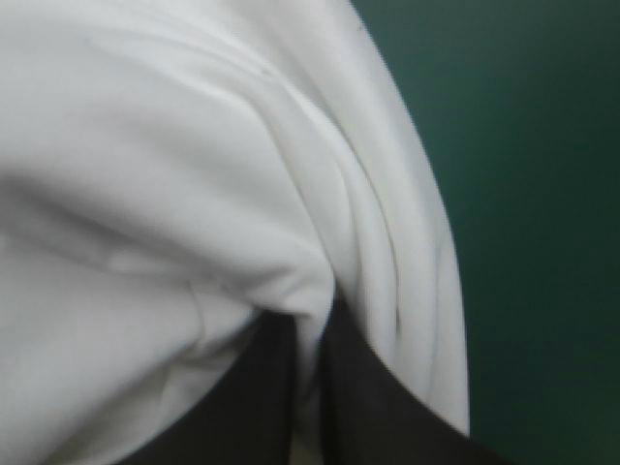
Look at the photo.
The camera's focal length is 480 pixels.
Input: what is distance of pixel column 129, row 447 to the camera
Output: 0.108 meters from the camera.
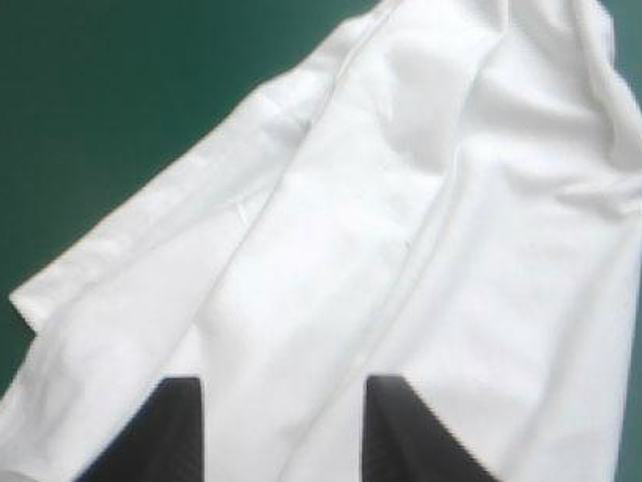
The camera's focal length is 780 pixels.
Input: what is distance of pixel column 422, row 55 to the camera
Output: 0.379 meters from the camera.
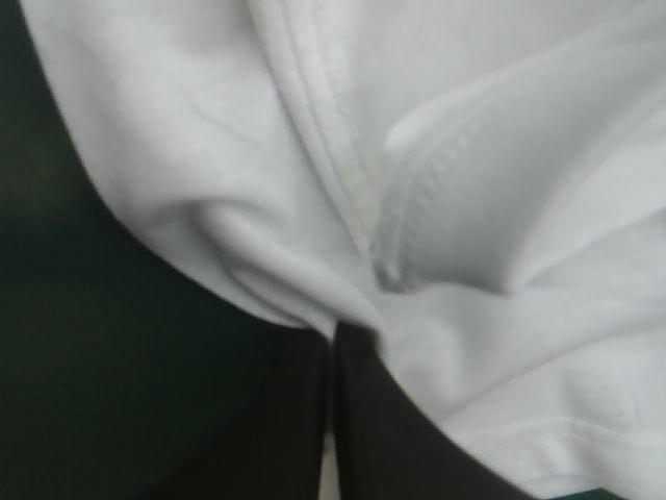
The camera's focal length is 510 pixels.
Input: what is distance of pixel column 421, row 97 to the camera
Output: 0.104 meters from the camera.
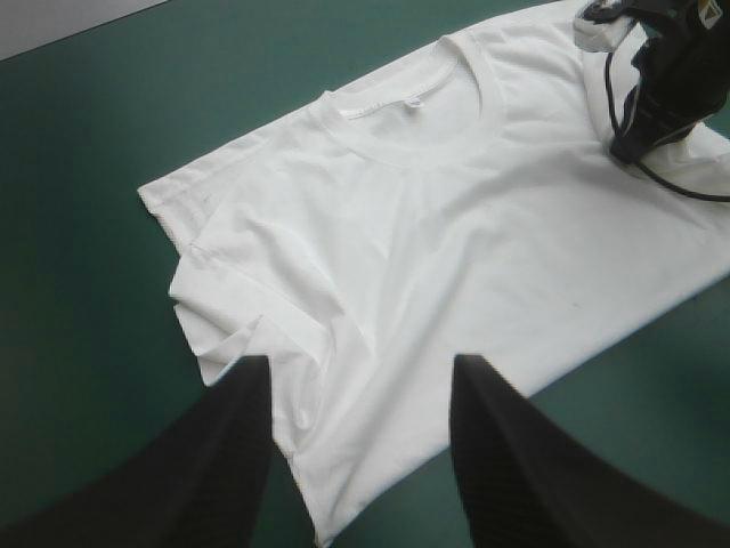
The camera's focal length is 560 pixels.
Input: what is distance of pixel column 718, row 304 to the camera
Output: 0.456 meters from the camera.
